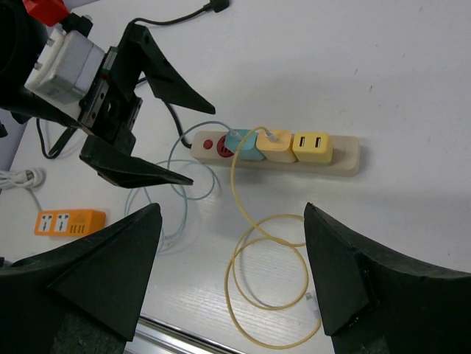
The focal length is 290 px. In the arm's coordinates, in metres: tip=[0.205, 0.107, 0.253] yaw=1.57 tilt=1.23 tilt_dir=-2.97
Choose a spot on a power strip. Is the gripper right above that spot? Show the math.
Power strip: at (344, 165)
Going straight down, the gripper lands at: (324, 245)
Error right in the picture ≈ 0.036 m
Error up in the picture ≈ 0.093 m
Picture right, in the arm's axes = (cos(yaw), sin(yaw)) = (cos(1.57), sin(1.57)) = (0.001, 1.000)
Picture up, in the arm's axes = (-sin(yaw), cos(yaw)) = (-1.000, 0.001)
Move = error right × picture right + error up × picture up = 0.036 × (0.001, 1.000) + 0.093 × (-1.000, 0.001) = (-0.093, 0.036) m
Target = tip + move = (0.205, 0.107) + (-0.093, 0.036) = (0.112, 0.143) m
Distance to move = √((-0.093)² + 0.036²) = 0.100 m
Lined up (within 0.02 m)? 0.100 ≥ 0.02, so no
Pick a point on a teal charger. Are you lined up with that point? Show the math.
Teal charger: at (249, 151)
Going straight down, the gripper lands at: (324, 245)
Error right in the picture ≈ -0.072 m
Error up in the picture ≈ 0.115 m
Picture right, in the arm's axes = (cos(yaw), sin(yaw)) = (cos(1.57), sin(1.57)) = (0.001, 1.000)
Picture up, in the arm's axes = (-sin(yaw), cos(yaw)) = (-1.000, 0.001)
Move = error right × picture right + error up × picture up = -0.072 × (0.001, 1.000) + 0.115 × (-1.000, 0.001) = (-0.115, -0.072) m
Target = tip + move = (0.205, 0.107) + (-0.115, -0.072) = (0.090, 0.035) m
Distance to move = √((-0.115)² + (-0.072)²) = 0.136 m
Lined up (within 0.02 m)? 0.136 ≥ 0.02, so no
